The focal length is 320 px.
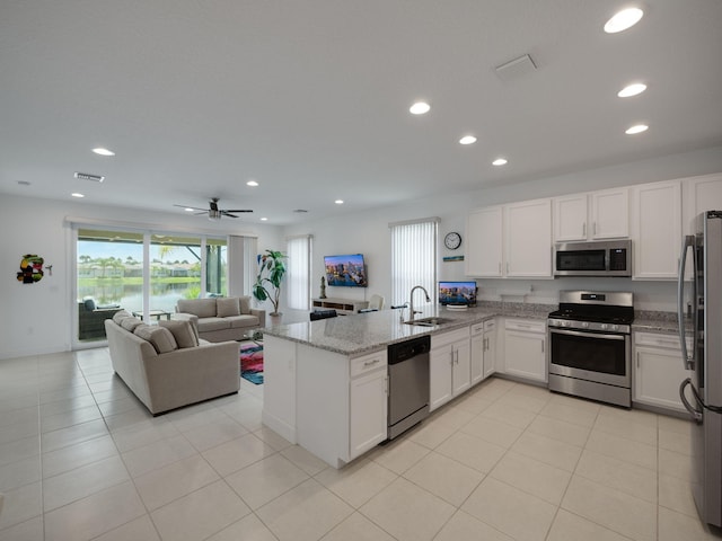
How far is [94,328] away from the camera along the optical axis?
6254 mm

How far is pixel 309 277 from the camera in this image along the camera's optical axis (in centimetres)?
809

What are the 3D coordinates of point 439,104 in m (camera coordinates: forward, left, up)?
(2.43, -0.60, 1.27)

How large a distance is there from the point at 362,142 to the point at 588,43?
1.86m

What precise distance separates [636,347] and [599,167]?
7.01ft

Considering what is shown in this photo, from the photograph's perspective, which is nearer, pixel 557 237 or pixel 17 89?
pixel 17 89

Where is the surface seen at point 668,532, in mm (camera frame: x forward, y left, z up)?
(1789, -1722, -1469)

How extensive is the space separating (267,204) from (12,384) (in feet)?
14.1

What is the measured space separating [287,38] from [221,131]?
1.43 m

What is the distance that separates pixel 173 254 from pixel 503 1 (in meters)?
7.55

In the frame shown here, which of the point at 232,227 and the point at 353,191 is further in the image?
the point at 232,227

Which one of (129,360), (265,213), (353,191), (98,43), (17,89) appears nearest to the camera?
(98,43)

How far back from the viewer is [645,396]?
10.5ft

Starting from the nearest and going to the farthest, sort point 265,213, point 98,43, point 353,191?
point 98,43
point 353,191
point 265,213

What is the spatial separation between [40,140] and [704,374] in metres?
5.51

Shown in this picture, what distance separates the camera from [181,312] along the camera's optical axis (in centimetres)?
646

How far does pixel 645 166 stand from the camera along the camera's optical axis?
363cm

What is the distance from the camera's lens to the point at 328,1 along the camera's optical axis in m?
1.50

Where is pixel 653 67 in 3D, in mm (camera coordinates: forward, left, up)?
(1978, -1813, 1261)

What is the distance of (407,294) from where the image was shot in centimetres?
591

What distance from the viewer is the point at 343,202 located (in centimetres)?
586

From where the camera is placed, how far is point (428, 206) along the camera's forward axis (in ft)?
18.3
